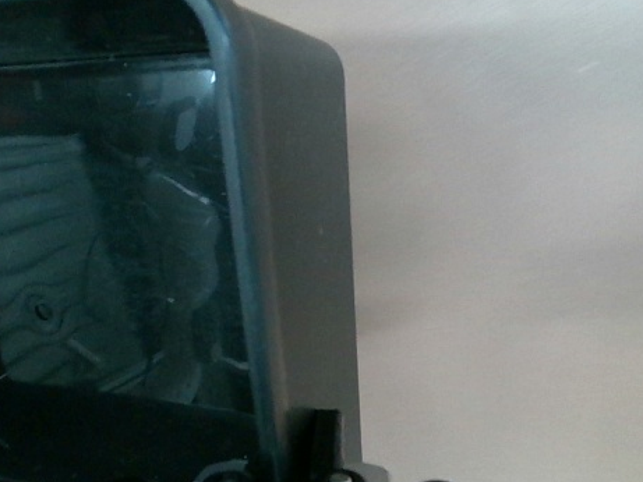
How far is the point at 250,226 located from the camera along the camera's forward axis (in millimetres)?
101

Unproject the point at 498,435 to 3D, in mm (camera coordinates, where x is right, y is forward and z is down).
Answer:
(100, 299, 110)

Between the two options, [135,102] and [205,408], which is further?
[205,408]

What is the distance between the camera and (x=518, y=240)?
0.870 ft

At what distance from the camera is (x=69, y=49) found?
0.580 ft

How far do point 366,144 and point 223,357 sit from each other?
4.62 inches

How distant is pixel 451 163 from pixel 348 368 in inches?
5.13

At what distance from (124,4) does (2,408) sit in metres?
0.205

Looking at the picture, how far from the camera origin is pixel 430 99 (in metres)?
0.249

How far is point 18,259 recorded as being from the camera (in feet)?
0.751

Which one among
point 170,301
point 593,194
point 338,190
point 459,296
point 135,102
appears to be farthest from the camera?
point 459,296

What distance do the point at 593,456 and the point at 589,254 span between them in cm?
12.1

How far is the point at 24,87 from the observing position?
207mm

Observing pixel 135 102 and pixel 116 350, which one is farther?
pixel 116 350

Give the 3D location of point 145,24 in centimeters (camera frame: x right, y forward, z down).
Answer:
(-4.4, 13.6, -5.4)

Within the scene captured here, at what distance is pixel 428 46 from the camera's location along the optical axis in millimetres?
242

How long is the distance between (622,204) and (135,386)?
0.790 feet

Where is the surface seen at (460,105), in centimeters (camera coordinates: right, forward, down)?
(6.5, 24.8, -6.3)

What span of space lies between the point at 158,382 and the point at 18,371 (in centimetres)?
6.8

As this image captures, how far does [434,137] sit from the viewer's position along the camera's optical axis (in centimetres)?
25.4

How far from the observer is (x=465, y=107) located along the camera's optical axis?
0.249 meters

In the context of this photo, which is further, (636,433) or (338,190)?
(636,433)

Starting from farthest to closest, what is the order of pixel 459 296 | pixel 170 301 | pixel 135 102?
1. pixel 459 296
2. pixel 170 301
3. pixel 135 102
